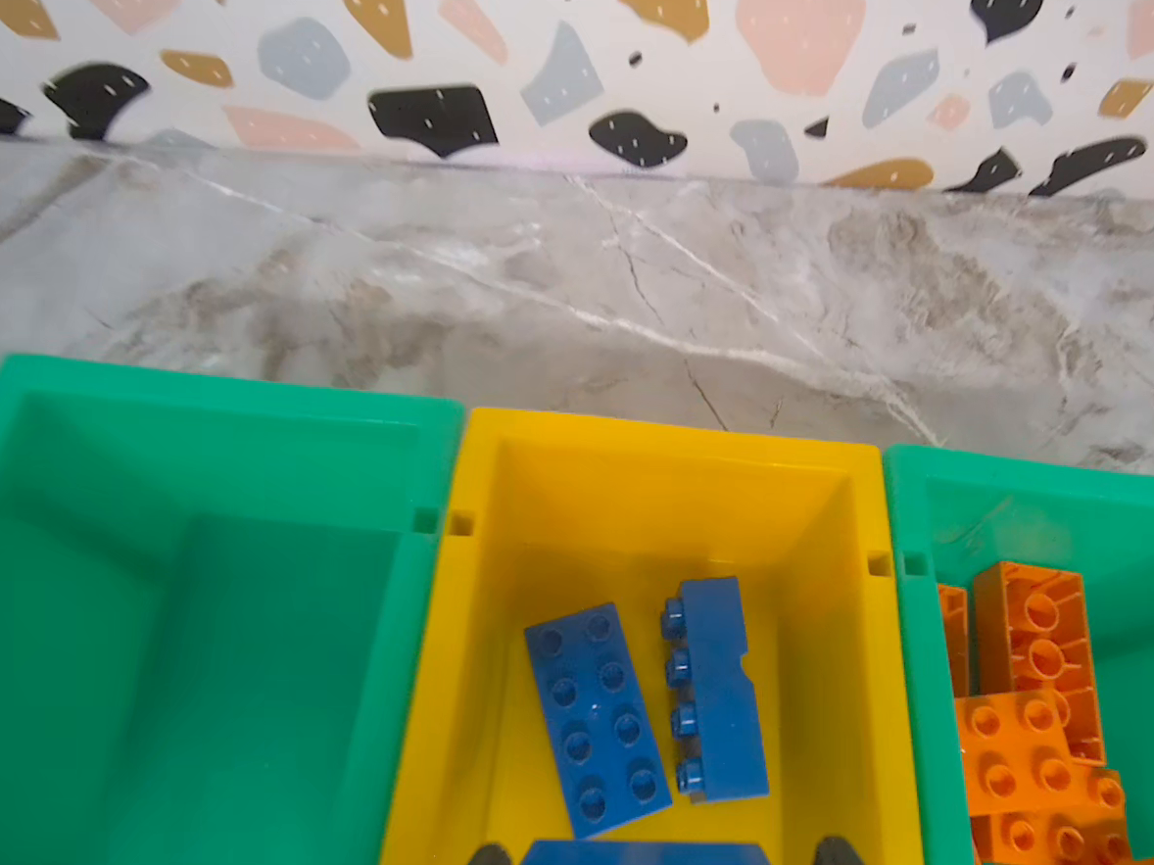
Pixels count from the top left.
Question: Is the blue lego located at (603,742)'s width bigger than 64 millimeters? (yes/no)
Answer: No.

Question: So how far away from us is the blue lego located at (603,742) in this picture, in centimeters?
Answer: 20.7 centimeters.

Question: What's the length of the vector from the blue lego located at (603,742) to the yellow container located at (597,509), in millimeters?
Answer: 68 millimeters.

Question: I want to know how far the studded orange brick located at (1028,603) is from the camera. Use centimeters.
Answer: 24.0 centimeters.

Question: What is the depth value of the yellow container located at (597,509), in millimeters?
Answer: 212 millimeters.

